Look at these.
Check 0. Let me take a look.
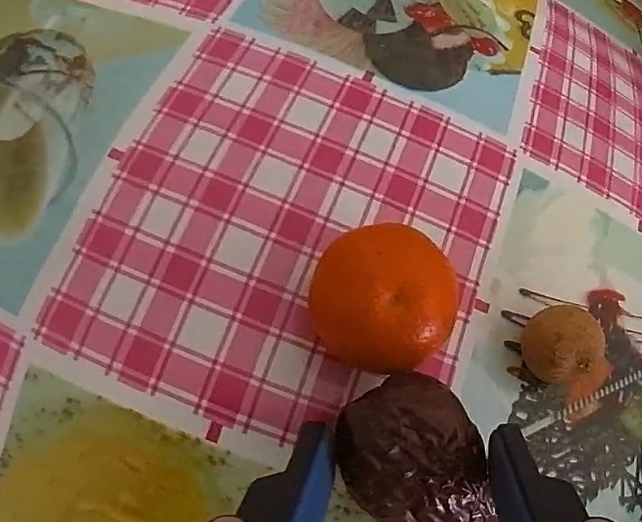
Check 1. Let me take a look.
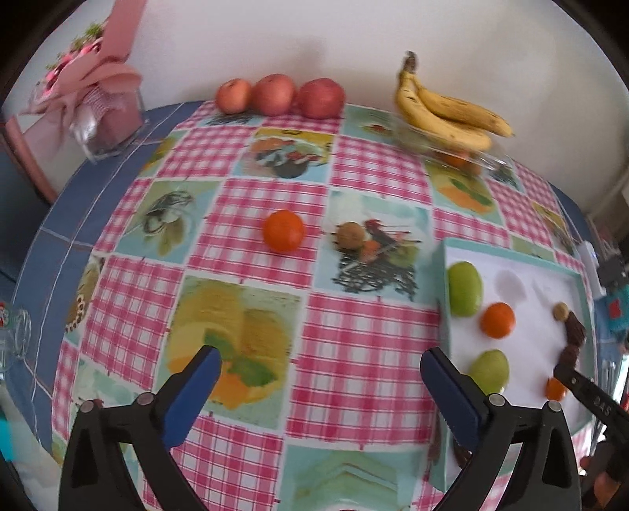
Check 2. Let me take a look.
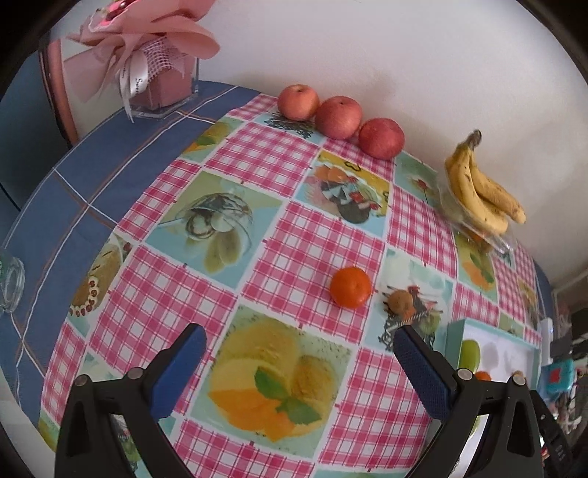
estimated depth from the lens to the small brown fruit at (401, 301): 8 in
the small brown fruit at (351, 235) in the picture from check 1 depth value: 8 in
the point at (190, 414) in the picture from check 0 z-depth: 5 in
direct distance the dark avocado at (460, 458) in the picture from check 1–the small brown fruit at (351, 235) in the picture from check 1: 9 in
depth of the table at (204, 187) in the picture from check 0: 6 in
